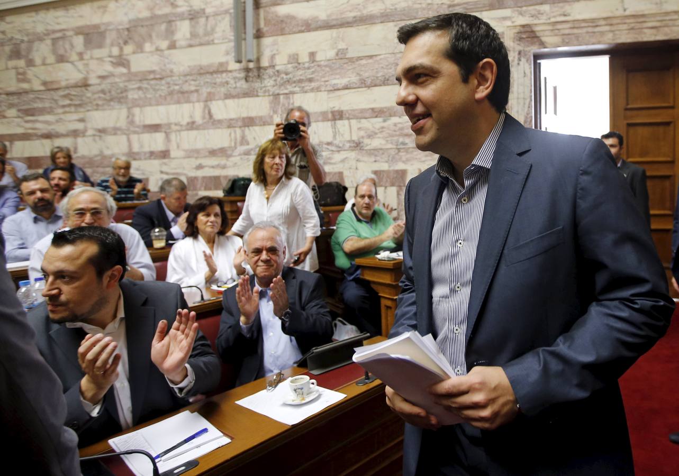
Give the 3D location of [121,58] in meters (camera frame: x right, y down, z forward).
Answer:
(-3.52, -2.90, 8.04)

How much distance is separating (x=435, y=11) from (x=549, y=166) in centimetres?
571

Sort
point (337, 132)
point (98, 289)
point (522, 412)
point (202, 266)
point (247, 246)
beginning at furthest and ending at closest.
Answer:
point (337, 132) > point (202, 266) > point (247, 246) > point (98, 289) > point (522, 412)

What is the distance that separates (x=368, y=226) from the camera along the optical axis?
4562mm

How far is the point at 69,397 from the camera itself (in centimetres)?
155

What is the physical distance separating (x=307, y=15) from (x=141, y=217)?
3.67m

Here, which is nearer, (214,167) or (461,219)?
(461,219)

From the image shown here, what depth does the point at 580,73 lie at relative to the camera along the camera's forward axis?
21.5 ft

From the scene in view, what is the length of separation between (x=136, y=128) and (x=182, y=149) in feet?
3.10

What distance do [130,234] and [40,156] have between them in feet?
21.8

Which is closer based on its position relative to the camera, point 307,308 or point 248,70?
point 307,308

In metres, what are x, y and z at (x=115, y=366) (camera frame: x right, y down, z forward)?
(-0.69, 0.39, 1.52)

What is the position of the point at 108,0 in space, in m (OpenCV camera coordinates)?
(-3.75, -3.86, 8.06)

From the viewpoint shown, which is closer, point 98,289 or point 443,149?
point 443,149

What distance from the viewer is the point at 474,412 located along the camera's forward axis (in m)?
0.96

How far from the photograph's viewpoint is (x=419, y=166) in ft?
20.9

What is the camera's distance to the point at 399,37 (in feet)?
4.06

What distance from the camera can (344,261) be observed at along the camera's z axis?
4453 mm

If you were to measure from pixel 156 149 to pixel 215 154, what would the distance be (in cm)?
109

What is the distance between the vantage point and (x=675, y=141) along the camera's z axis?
555 centimetres

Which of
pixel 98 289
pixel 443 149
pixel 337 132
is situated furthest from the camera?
pixel 337 132

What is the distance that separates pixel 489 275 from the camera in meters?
1.06

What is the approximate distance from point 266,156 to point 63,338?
93.9 inches
